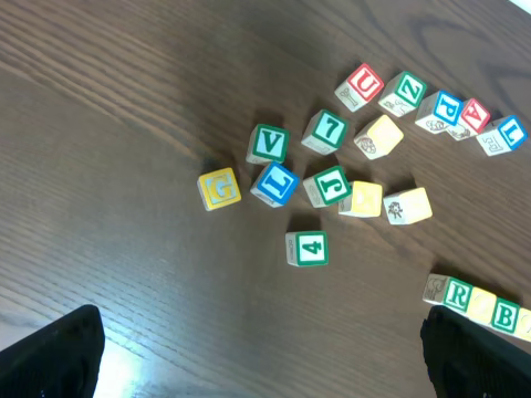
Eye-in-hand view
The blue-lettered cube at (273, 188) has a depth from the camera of 32 centimetres.
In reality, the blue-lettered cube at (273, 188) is 3 centimetres wide.
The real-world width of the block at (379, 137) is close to 4 centimetres.
